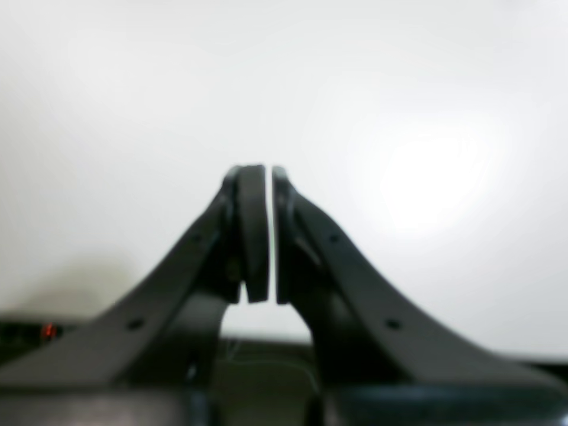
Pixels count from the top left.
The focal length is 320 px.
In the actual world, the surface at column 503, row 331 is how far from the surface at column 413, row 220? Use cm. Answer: 8.7cm.
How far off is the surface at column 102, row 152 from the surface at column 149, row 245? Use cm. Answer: 5.8cm.
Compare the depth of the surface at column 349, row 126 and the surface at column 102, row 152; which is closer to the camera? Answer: The surface at column 102, row 152.
